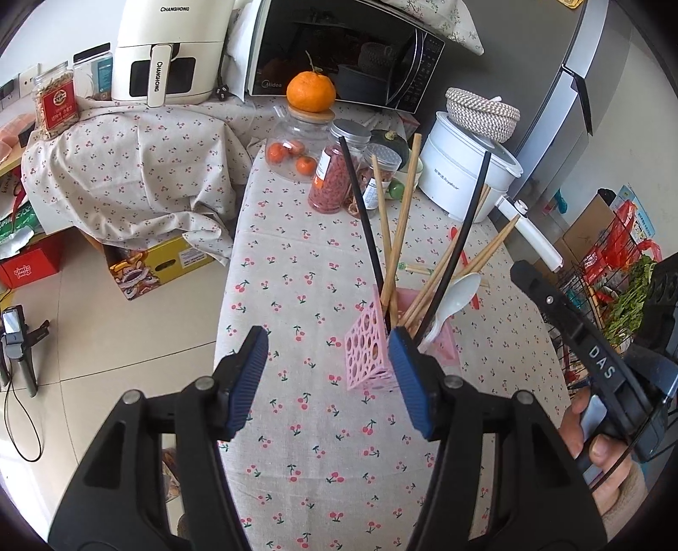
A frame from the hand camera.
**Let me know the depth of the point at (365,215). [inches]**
About 6.6 inches.

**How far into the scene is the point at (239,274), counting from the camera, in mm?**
About 306 millimetres.

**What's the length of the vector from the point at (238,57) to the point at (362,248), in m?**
About 0.433 metres.

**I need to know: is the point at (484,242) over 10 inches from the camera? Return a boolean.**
True

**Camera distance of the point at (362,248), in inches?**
About 15.4 inches.

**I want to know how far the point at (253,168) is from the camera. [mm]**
About 459 millimetres.

